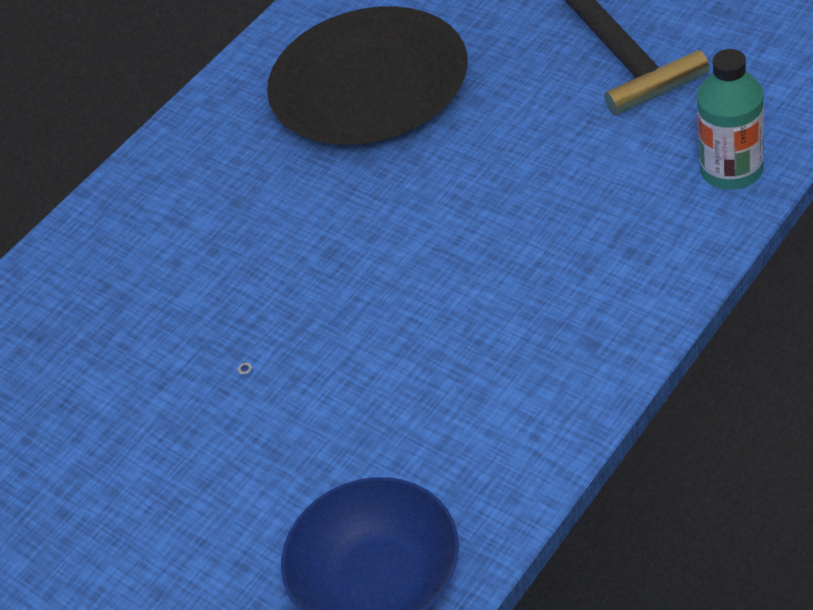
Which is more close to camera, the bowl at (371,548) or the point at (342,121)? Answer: The bowl at (371,548).
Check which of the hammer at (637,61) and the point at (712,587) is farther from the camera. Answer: The point at (712,587).
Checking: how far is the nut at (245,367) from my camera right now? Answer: Around 1.48 meters.
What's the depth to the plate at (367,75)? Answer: Around 1.72 meters.
